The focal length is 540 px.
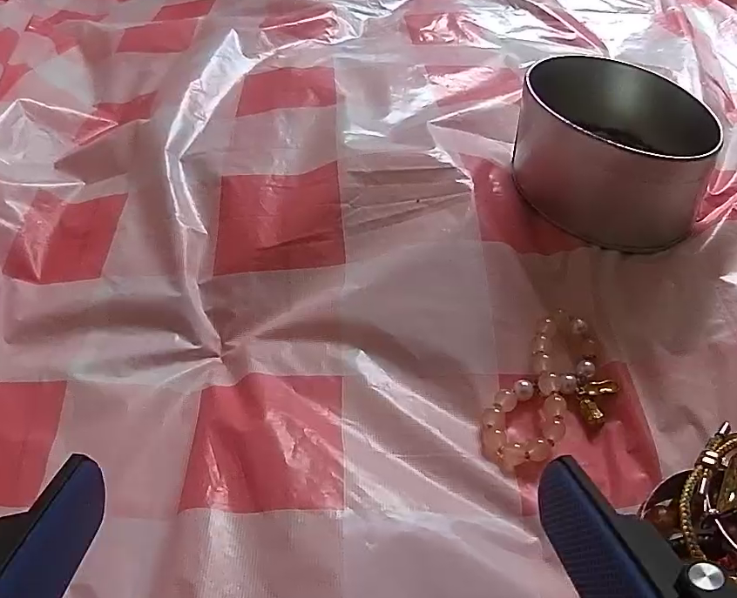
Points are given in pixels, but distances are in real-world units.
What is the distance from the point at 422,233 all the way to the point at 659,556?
167 mm

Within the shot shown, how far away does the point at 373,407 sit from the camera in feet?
0.593

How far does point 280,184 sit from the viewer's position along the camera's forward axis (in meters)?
0.243

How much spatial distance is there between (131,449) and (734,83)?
0.462 m

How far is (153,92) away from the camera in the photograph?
30.4 cm

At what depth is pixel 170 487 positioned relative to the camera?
160 millimetres

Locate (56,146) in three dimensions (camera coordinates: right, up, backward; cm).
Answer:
(-18.1, 9.1, -26.8)

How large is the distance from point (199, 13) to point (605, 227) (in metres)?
0.406

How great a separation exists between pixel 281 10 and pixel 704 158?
0.345m

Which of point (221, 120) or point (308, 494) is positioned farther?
point (221, 120)

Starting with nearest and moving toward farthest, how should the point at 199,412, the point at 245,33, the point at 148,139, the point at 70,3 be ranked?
the point at 199,412 → the point at 148,139 → the point at 245,33 → the point at 70,3

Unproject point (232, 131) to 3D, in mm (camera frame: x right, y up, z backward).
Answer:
(-71, 89, -269)

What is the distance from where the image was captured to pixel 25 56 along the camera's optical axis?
0.935ft

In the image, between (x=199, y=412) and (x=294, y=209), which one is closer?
(x=199, y=412)

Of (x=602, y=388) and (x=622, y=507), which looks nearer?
(x=622, y=507)

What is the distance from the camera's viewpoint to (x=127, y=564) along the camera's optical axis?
140 millimetres

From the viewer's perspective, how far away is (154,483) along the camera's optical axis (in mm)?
160

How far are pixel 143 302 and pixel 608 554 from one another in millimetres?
195

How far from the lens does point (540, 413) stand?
0.179 m

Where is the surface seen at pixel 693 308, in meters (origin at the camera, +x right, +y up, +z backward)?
(0.137, -0.003, -0.195)

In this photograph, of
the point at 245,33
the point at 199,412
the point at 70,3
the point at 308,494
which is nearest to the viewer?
the point at 308,494

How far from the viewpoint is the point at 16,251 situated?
22.0 cm

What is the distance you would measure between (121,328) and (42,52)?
0.839 ft
